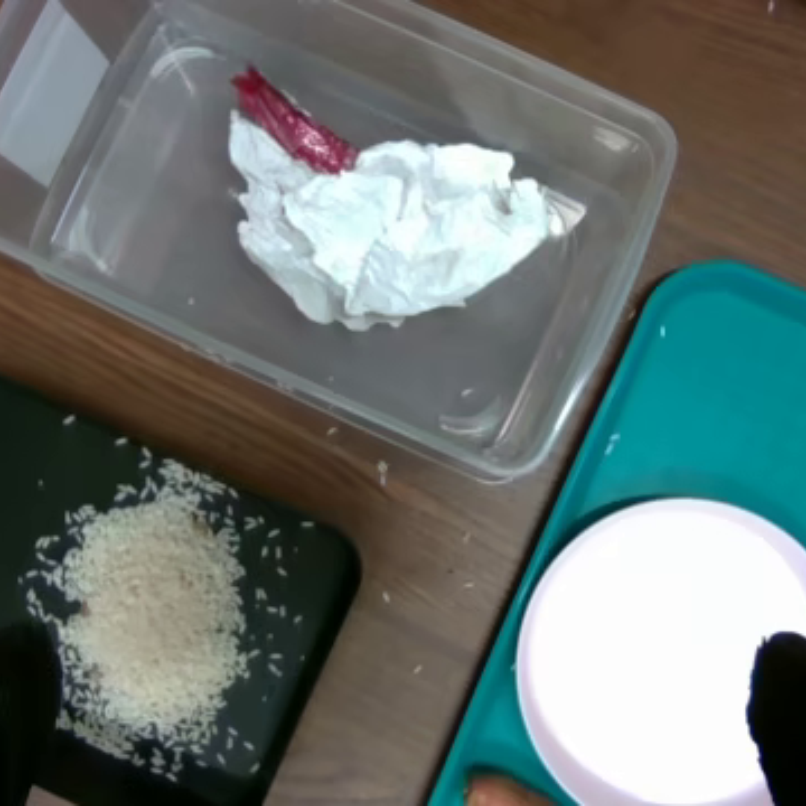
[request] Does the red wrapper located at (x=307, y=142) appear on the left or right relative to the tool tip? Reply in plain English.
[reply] With respect to the fingers, the red wrapper located at (x=307, y=142) is located on the left.
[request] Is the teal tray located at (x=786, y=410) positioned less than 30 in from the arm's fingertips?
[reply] Yes.
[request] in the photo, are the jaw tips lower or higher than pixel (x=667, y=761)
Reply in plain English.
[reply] The jaw tips are higher in the photo.
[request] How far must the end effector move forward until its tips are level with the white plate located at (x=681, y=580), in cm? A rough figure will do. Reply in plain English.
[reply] The remaining forward travel before the fingers are even with the white plate located at (x=681, y=580) is 26 cm.
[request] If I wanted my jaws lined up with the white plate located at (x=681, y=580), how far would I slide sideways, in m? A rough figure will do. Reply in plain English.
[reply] Lining my fingers up with the white plate located at (x=681, y=580) takes a sideways move of 0.16 m to the right.
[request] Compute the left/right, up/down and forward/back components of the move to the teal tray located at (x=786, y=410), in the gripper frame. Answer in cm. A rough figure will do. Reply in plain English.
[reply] Measured from the fingertips in the end effector's frame, the teal tray located at (x=786, y=410) lies 22 cm to the right, 12 cm down and 31 cm forward.
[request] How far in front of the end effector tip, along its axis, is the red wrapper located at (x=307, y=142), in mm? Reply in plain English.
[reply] Only counting the approach direction, the red wrapper located at (x=307, y=142) is forward of the fingertip plane by 343 mm.
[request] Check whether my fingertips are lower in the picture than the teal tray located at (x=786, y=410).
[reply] Yes.
